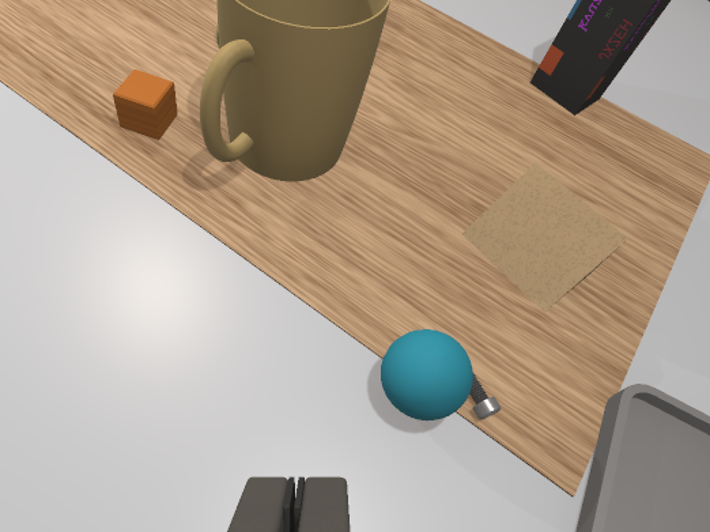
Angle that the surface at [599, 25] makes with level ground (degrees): 90 deg
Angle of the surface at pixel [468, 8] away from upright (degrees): 90 deg
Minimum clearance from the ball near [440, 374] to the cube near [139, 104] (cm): 19.7 cm
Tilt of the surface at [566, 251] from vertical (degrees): 52 deg
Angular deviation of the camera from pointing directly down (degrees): 36 deg
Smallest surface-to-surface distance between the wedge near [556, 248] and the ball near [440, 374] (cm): 7.9 cm
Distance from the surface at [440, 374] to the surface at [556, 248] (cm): 13.1 cm
